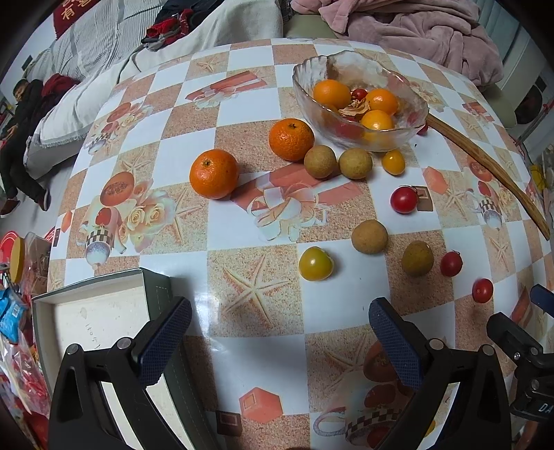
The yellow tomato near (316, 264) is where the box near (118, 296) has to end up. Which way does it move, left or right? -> Right
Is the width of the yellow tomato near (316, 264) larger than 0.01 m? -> Yes
